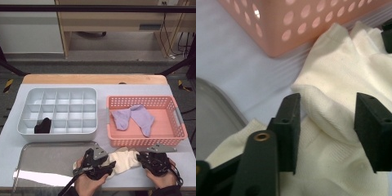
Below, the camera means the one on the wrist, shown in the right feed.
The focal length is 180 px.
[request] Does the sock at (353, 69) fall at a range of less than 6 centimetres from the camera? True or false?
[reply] false
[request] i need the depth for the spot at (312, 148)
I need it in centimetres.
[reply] approximately 9.4 centimetres
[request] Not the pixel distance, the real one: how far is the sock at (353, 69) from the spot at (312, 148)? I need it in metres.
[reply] approximately 0.074 metres
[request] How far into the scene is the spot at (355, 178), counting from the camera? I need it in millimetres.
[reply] approximately 86 millimetres
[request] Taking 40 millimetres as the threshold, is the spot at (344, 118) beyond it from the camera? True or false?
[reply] true
